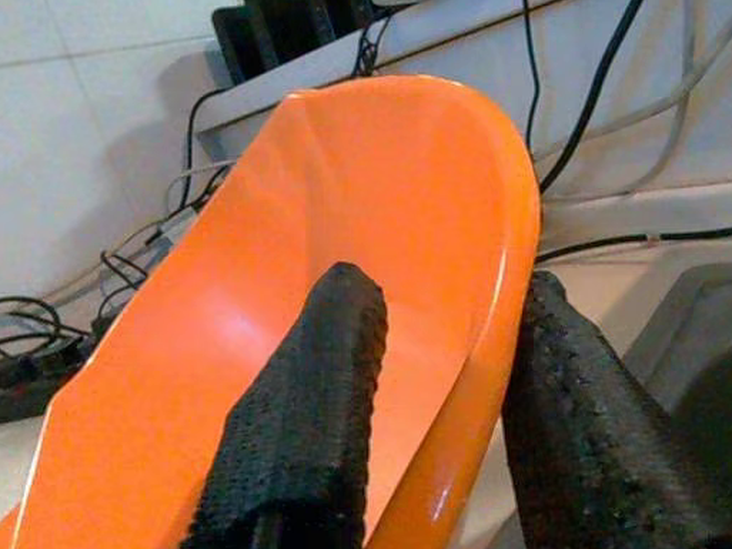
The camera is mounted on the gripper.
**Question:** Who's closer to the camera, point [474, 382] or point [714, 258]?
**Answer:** point [474, 382]

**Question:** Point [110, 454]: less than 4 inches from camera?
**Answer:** no

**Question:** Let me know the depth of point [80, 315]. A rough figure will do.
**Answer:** 27 inches

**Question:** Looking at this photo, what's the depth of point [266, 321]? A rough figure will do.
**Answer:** 9 inches

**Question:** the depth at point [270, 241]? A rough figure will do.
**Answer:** 9 inches

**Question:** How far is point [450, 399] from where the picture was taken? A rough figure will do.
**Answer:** 3 inches

